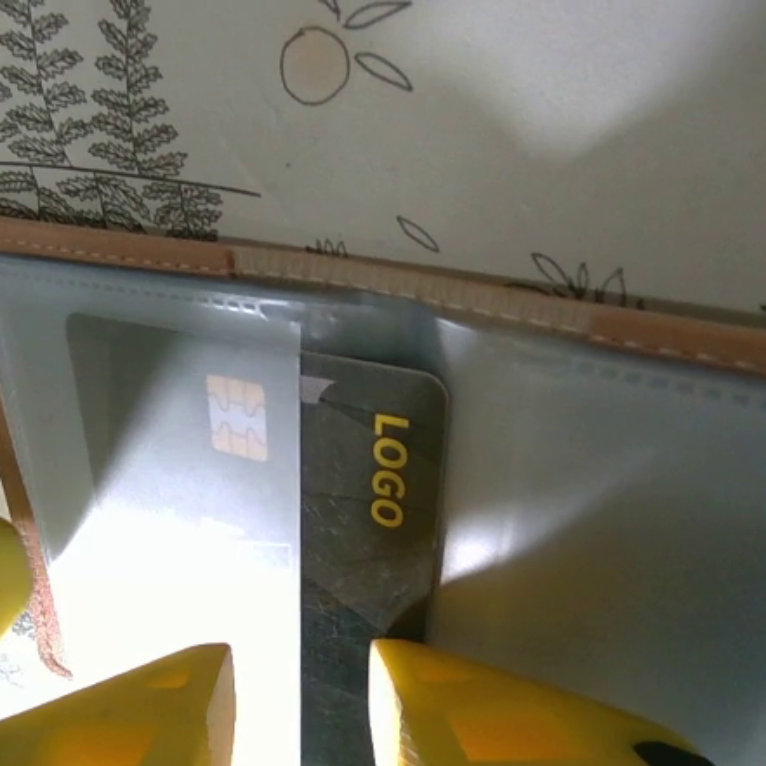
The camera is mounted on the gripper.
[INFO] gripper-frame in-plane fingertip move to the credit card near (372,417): Right by 0.3in, then up by 1.4in.
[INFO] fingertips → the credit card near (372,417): 1.5in.
